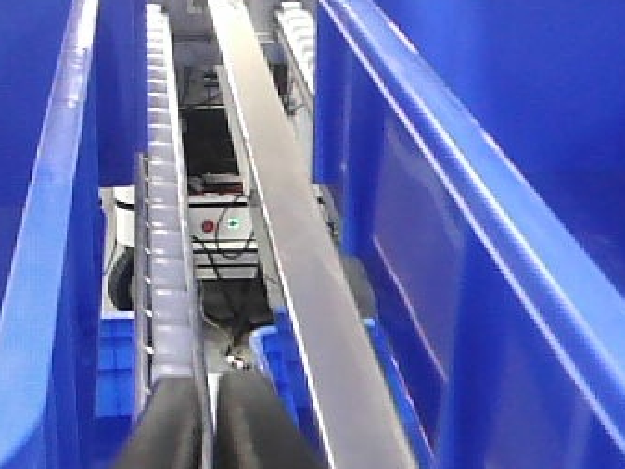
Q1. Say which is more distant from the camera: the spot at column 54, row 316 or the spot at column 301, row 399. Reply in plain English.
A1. Checking the spot at column 54, row 316 against the spot at column 301, row 399, the farther from the camera turns out to be the spot at column 301, row 399.

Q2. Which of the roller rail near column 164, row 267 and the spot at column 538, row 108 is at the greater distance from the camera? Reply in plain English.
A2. Of the roller rail near column 164, row 267 and the spot at column 538, row 108, the more distant from the viewpoint is the spot at column 538, row 108.

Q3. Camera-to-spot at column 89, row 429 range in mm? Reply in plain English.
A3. In this image, the depth of the spot at column 89, row 429 is roughly 391 mm.

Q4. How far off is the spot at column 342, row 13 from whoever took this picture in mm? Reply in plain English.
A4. Along the camera's viewing axis, the spot at column 342, row 13 is 500 mm out.

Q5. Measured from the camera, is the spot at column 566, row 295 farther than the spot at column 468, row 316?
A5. Nope.

